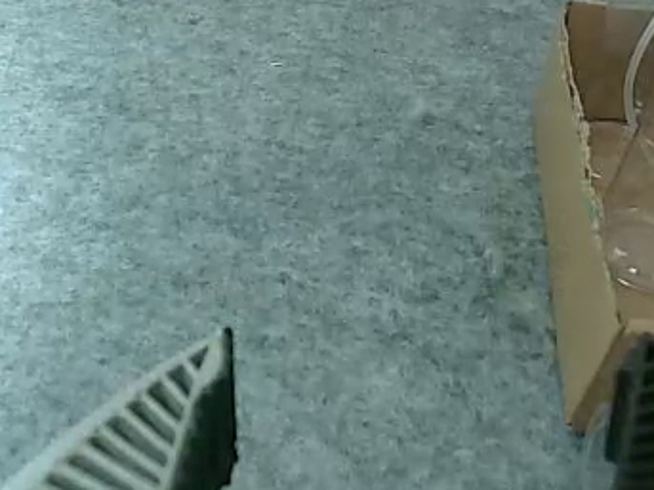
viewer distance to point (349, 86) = 36.1 cm
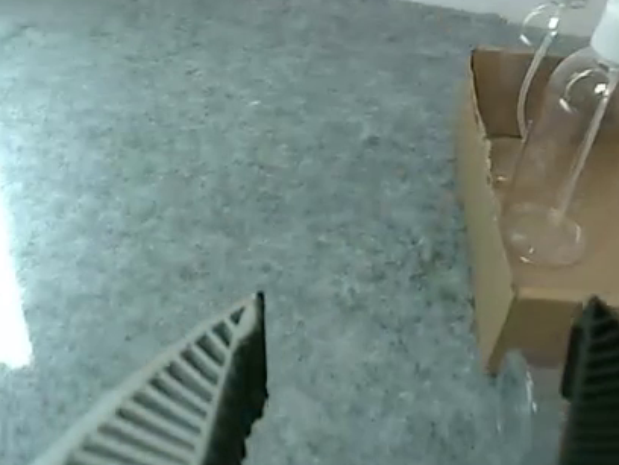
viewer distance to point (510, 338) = 24.7 cm
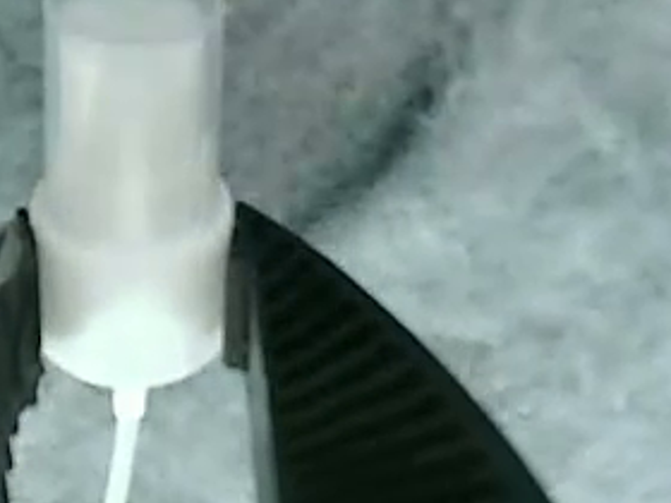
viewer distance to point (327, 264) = 12.1 cm
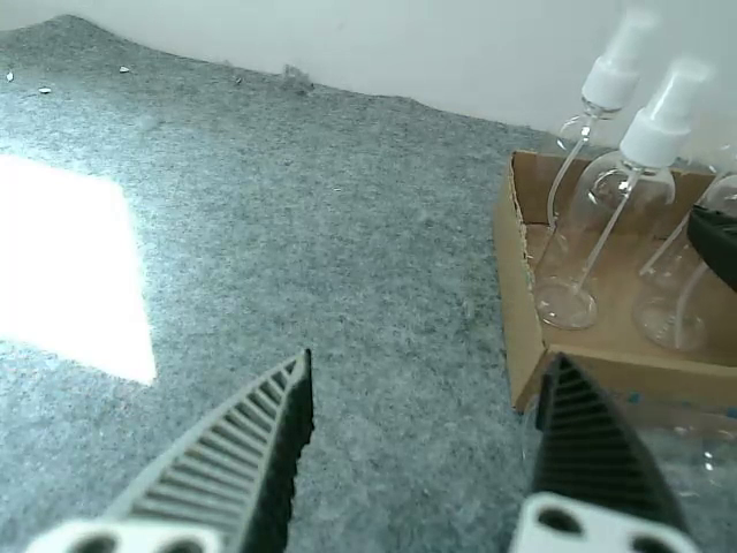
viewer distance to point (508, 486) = 22.9 cm
